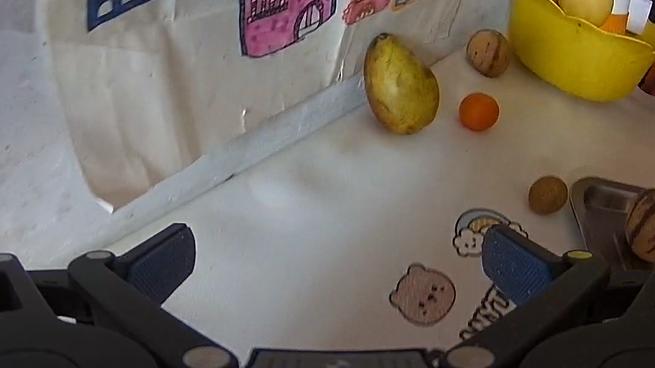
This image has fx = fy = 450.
### For someone facing the camera, would it be right to tell them the pear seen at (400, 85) is on their left compared to the small tan striped fruit seen at (653, 224)?
(A) yes
(B) no
B

### If the arm is centered on the pear and needs to be centered on the small tan striped fruit seen at (653, 224), does it move left or right in the camera view?
(A) right
(B) left
A

### In pixel coordinates with the origin at the top-left and y increasing downward, which has the larger y value: the small tan striped fruit seen at (653, 224) or the pear?
(A) the pear
(B) the small tan striped fruit
B

